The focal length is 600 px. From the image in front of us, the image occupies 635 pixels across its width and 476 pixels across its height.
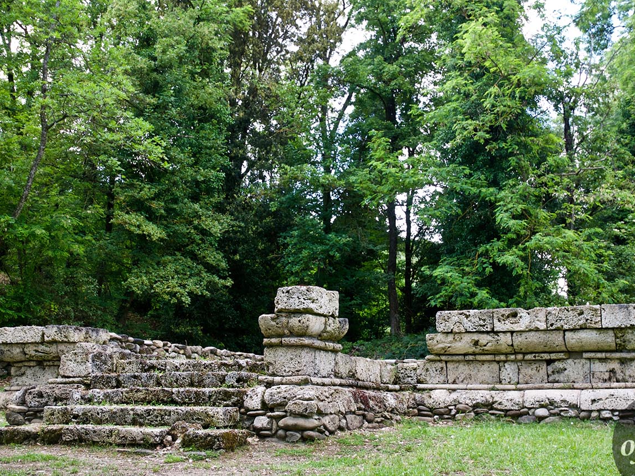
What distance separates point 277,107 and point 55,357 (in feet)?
50.4

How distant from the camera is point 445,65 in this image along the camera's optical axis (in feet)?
64.4

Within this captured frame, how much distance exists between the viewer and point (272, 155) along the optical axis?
23255mm

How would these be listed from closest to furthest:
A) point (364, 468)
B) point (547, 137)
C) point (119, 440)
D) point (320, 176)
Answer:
1. point (364, 468)
2. point (119, 440)
3. point (547, 137)
4. point (320, 176)

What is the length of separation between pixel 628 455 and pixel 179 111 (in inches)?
711

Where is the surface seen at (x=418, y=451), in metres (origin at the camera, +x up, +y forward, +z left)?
(-2.28, 6.36, -1.07)

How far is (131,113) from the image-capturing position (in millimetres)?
17064

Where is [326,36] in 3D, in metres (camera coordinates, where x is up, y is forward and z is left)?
(8.33, 24.90, -0.37)

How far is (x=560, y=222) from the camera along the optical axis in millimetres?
19544

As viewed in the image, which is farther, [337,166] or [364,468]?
[337,166]

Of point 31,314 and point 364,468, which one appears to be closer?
point 364,468

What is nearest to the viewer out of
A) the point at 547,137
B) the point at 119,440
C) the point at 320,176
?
the point at 119,440

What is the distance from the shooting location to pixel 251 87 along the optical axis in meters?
24.1

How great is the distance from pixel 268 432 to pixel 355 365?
1.97m

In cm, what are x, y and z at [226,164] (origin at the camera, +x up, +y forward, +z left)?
(258, 2135, 321)

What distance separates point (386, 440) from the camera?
280 inches

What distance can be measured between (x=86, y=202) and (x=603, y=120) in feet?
58.7

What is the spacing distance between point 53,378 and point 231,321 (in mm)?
11690

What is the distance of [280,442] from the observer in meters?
6.80

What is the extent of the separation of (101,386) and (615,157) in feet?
56.8

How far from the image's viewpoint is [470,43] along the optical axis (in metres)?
15.8

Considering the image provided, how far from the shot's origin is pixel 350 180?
66.4 ft

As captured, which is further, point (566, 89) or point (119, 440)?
point (566, 89)
